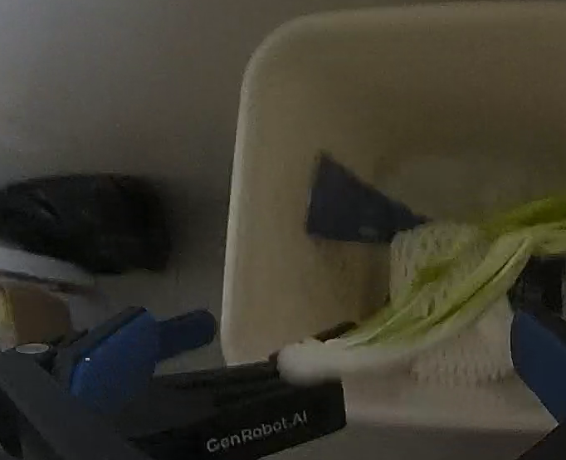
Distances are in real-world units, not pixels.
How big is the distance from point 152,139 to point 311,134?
23.7 centimetres

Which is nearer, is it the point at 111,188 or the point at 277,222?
the point at 277,222

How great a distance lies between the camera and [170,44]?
0.416 metres

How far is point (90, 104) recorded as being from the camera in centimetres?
50.2

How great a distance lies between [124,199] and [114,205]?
0.050 ft

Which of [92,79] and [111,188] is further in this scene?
[111,188]

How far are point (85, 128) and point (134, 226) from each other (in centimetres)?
21.9

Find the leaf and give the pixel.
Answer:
[550, 231]

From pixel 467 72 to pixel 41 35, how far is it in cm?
28.9

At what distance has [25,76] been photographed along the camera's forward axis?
453mm

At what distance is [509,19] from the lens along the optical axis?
0.272 meters

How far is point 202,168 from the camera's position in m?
0.629

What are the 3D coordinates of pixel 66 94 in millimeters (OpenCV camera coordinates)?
(-180, -108, 481)

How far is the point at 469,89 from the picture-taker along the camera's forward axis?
13.44 inches

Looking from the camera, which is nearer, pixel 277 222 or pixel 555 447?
pixel 555 447

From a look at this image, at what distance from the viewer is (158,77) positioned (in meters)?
0.462

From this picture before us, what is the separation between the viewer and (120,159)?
0.608m

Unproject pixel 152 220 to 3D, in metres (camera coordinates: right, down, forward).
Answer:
(-0.161, -0.010, 0.749)
